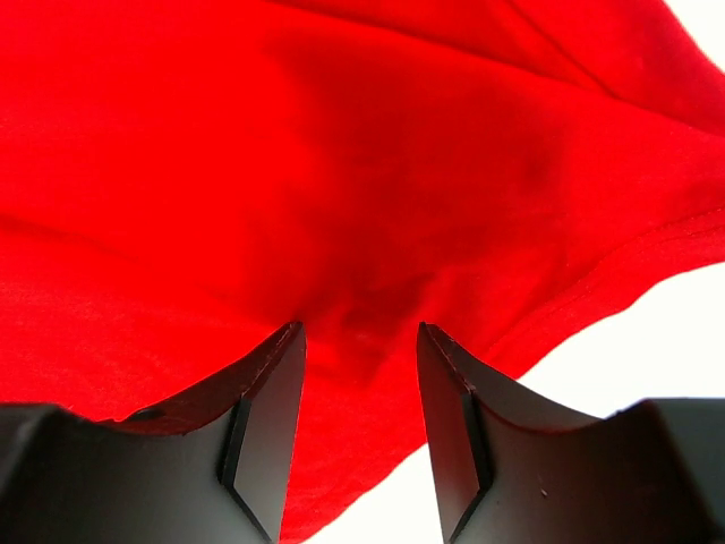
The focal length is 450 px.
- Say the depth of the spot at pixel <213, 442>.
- around 2.6 in
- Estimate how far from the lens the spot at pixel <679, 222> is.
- around 5.6 in
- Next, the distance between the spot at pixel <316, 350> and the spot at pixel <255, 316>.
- around 1.0 in
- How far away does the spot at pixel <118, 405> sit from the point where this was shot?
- around 6.9 in
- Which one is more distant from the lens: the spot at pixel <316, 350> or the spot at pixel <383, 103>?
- the spot at pixel <316, 350>
